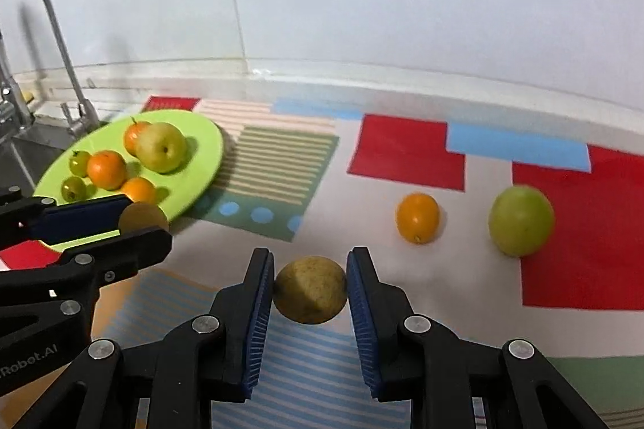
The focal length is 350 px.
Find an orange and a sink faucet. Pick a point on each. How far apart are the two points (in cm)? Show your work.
Orange: at (417, 212), depth ≈ 23.4 cm
Sink faucet: at (87, 121), depth ≈ 41.3 cm
Offset across the image ≈ 39.1 cm
Depth offset = 41.3 - 23.4 = 17.9 cm
Total distance = √(offset across the image² + depth offset²) = √(39.1² + 17.9²) = 43.0 cm
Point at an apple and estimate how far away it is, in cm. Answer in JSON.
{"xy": [160, 142], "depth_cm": 30.3}
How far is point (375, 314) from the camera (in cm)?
8.0
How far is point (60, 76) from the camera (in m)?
0.532
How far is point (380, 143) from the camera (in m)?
0.331
